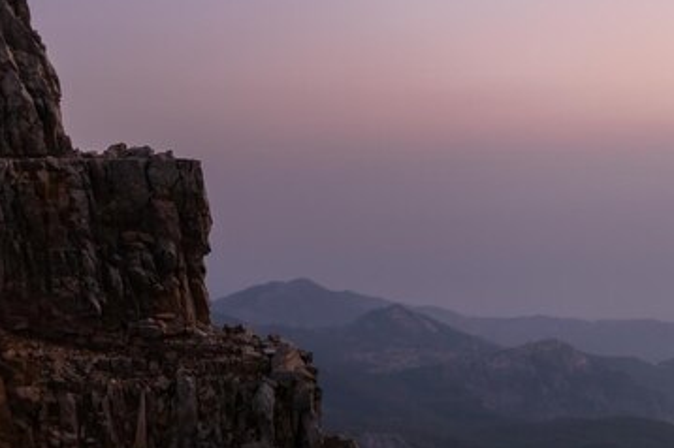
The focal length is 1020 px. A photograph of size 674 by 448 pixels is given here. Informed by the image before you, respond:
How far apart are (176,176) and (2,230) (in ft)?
9.85

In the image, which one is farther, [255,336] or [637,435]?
[637,435]

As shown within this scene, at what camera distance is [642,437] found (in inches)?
2885

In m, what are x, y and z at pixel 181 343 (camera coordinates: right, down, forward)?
(-2.36, 1.82, 15.49)

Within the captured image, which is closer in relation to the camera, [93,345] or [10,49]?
[93,345]

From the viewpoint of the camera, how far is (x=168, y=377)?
49.1 ft

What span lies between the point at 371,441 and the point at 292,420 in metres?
50.9

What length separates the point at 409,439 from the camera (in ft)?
216

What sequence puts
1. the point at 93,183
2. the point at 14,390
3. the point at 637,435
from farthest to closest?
the point at 637,435 > the point at 93,183 > the point at 14,390

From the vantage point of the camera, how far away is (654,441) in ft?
237

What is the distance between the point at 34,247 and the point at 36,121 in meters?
3.09

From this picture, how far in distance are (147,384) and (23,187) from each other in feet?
12.7

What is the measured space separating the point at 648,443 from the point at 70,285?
6235 cm

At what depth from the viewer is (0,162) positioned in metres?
16.0

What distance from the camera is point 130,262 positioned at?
53.4ft

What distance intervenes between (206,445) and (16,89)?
7.49 m

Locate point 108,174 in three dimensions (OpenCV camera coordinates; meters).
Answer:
(-3.78, -0.82, 16.64)

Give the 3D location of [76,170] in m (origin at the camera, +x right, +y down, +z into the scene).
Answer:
(-4.27, -0.87, 16.45)

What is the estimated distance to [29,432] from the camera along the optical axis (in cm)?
1392

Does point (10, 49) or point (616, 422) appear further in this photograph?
point (616, 422)

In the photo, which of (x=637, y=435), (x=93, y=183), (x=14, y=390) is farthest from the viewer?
(x=637, y=435)

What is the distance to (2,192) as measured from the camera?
15.8 m

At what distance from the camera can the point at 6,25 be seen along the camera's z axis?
1857 centimetres
